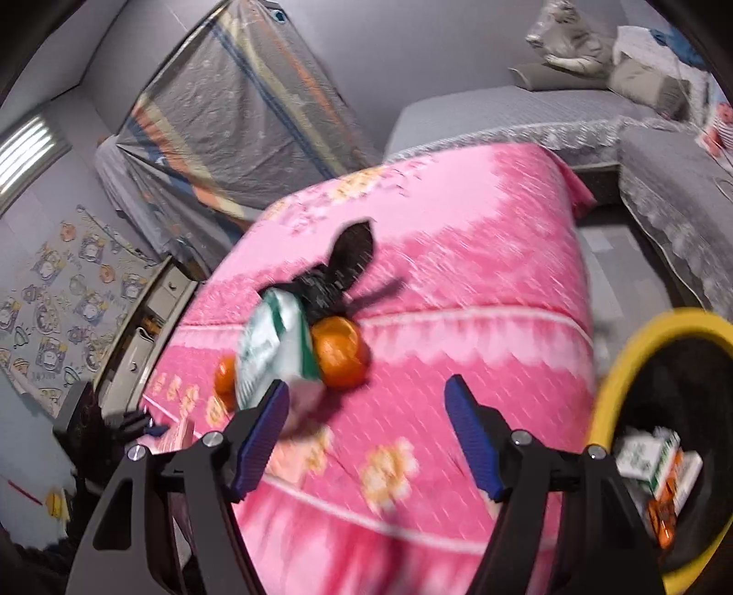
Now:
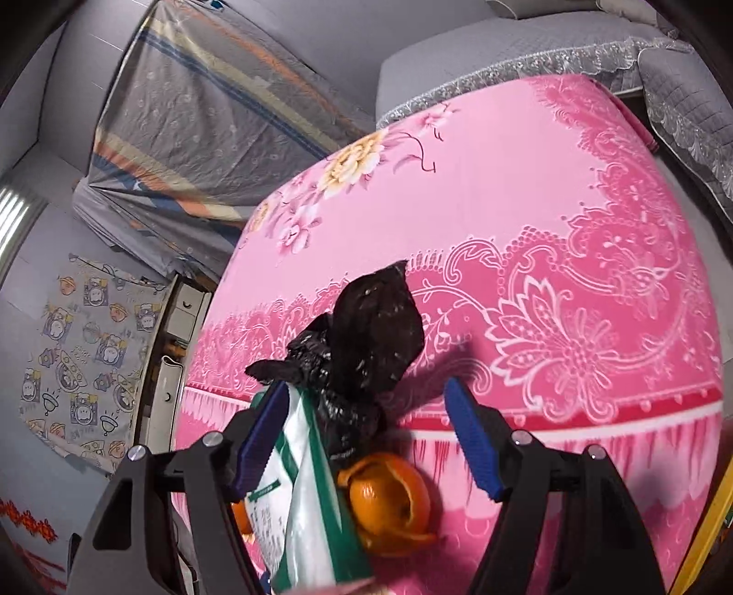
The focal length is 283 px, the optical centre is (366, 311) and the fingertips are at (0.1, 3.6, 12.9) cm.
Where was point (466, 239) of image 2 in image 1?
[413, 230]
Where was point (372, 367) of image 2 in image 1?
[346, 269]
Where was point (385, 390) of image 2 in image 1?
[348, 289]
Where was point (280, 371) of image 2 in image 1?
[285, 285]
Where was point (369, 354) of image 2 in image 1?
[344, 266]
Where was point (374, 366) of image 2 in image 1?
[345, 272]
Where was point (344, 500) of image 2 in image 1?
[314, 344]
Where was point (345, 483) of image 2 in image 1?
[316, 336]
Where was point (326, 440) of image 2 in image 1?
[309, 315]
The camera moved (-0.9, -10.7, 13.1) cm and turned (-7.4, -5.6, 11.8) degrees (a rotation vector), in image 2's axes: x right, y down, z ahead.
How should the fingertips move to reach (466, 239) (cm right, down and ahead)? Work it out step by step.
In image 1: (413, 230)
Lens distortion: small
With the camera's turn undone = (413, 230) rotated by (7.4, 5.6, -11.8) degrees = (422, 175)
Parallax in y = 175 - 239 = -64 px
Pixels from centre = 175 - 311 = -136 px
Depth = (focal length * move down - pixels from centre * move ahead) / parallax = (283 * (-10.7) - (-136) * 13.1) / (-64) = (-3028.1 - (-1781.6)) / (-64) = -1246.5 / (-64) = 19.5 cm
Right of the camera: about 7.4 cm
Down from the camera: about -5.3 cm
Offset = (right, down, depth) - fingertips = (7.4, -5.3, 19.5) - (0.1, 3.6, 12.9) = (7.3, -8.9, 6.6) cm
Is that point where the fingertips would close? no
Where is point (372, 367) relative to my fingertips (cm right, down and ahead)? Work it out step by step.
In image 1: (346, 269)
Lens distortion: small
With the camera's turn undone = (346, 269) rotated by (7.4, 5.6, -11.8) degrees = (361, 233)
Parallax in y = 233 - 367 = -134 px
Pixels from centre = 233 - 311 = -78 px
Depth = (focal length * move down - pixels from centre * move ahead) / parallax = (283 * (-10.7) - (-78) * 13.1) / (-134) = (-3028.1 - (-1021.8)) / (-134) = -2006.3 / (-134) = 15.0 cm
Right of the camera = (x - centre x) * depth / focal length = (372 - 366) * 15.0 / 283 = 0.3 cm
Down from the camera = (y - centre y) * depth / focal length = (367 - 311) * 15.0 / 283 = 3.0 cm
Offset = (right, down, depth) - fingertips = (0.3, 3.0, 15.0) - (0.1, 3.6, 12.9) = (0.2, -0.6, 2.1) cm
Is that point where the fingertips would close? no
